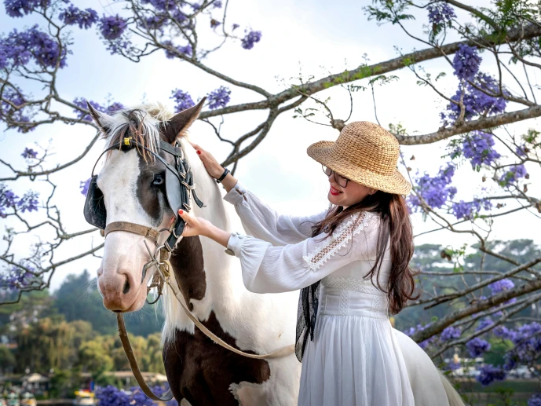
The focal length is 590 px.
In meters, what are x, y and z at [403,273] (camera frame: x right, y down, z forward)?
(0.49, 0.26, 2.15)

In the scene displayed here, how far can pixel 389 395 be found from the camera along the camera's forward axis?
2021 mm

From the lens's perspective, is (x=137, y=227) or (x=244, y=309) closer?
(x=137, y=227)

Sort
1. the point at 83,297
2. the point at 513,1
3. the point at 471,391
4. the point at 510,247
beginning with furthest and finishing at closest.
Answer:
the point at 510,247
the point at 471,391
the point at 513,1
the point at 83,297

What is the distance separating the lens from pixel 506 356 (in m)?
6.29

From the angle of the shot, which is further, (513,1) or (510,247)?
(510,247)

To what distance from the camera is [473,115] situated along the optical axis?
4.17 meters

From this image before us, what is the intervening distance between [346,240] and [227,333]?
0.77 m

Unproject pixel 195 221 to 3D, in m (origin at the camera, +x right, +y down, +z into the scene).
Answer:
(-0.27, 0.07, 2.12)

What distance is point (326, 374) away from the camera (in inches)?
82.1

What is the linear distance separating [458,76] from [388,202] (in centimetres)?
206

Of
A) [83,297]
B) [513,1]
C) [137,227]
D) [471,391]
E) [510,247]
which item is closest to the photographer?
[137,227]

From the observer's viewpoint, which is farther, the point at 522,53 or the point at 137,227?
the point at 522,53

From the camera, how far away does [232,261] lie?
8.59 feet

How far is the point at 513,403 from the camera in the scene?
585cm

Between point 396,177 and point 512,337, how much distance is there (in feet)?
16.5

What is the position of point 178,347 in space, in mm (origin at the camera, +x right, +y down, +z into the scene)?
(-417, 656, 2662)

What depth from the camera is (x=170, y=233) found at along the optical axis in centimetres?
213

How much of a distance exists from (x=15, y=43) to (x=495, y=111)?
422 centimetres

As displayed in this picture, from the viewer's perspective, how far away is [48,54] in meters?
5.33

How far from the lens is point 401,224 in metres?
2.18

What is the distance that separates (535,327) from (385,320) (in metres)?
4.67

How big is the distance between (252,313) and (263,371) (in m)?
0.25
